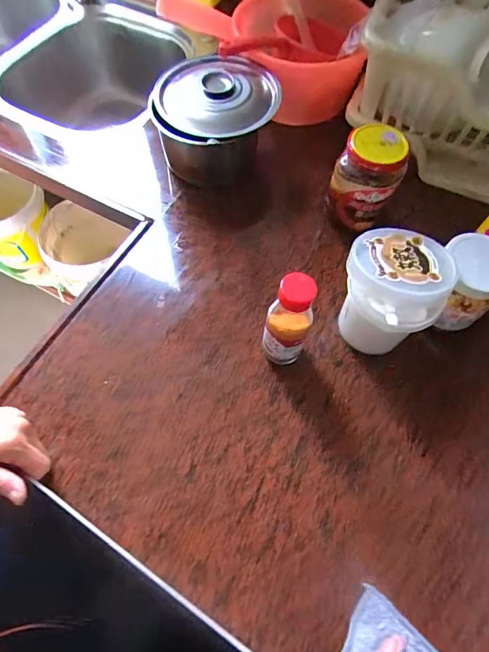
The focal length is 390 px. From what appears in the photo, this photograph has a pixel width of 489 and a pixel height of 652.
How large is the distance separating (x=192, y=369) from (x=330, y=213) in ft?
0.904

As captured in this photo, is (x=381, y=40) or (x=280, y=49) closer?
(x=381, y=40)

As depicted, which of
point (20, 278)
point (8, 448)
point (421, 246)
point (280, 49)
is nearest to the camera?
point (8, 448)

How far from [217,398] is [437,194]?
0.449 m

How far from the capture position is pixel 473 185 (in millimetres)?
561

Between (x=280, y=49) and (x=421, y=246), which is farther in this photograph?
(x=280, y=49)

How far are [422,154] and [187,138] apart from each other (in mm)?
320

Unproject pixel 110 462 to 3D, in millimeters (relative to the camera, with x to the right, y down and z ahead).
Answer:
(-139, 142, 407)

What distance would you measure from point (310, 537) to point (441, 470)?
0.156 metres

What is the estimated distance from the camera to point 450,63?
46.6 centimetres

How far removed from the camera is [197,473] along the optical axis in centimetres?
40.5

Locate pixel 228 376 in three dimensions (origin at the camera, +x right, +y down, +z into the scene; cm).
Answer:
(-1.8, 5.9, 45.4)

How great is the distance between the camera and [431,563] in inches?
14.86

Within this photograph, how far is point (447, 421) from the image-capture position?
0.438 meters

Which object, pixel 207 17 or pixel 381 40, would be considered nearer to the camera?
pixel 381 40

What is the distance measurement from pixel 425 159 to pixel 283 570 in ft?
1.746

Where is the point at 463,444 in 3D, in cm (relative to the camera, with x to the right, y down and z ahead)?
(23.8, 12.9, 42.7)

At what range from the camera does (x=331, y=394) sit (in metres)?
0.441

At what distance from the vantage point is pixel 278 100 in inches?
19.24

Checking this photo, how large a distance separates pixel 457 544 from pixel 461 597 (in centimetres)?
4.3

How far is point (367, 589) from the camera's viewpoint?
0.357 m

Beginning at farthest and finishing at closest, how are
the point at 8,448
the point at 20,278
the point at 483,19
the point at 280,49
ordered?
the point at 20,278 → the point at 280,49 → the point at 483,19 → the point at 8,448

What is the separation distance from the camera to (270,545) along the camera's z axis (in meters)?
0.375
